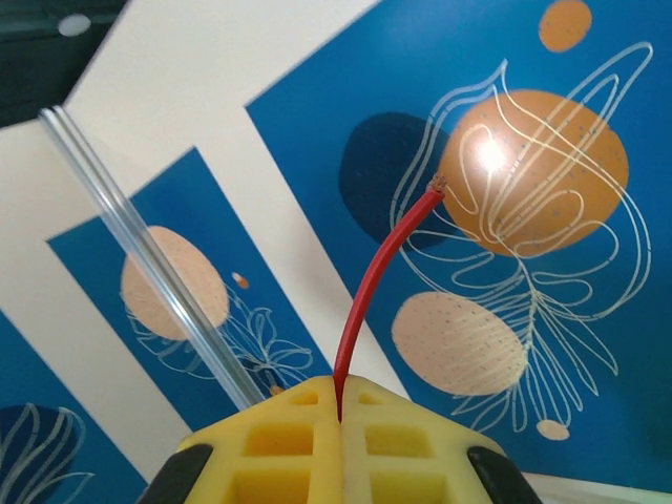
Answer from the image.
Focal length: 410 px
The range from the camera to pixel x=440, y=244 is 462 millimetres.
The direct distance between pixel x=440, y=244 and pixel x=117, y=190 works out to 605 millimetres.
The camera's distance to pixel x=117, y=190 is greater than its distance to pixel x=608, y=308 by 358 millimetres.
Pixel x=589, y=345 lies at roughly 428 millimetres from the camera.
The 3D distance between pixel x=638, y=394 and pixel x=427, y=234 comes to 274 millimetres.
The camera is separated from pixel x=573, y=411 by 480 millimetres.
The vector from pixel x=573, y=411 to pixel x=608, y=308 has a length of 157 millimetres.
